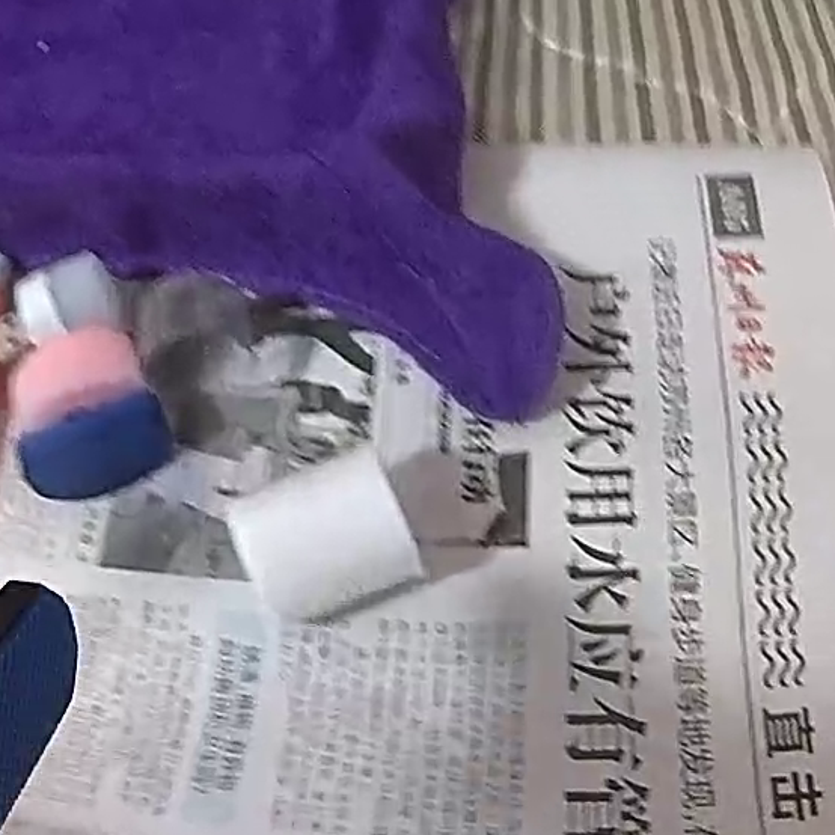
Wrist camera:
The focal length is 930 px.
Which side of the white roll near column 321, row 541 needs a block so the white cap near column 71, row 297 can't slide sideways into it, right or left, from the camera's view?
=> left
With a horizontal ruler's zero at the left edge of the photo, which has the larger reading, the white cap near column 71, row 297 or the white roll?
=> the white roll
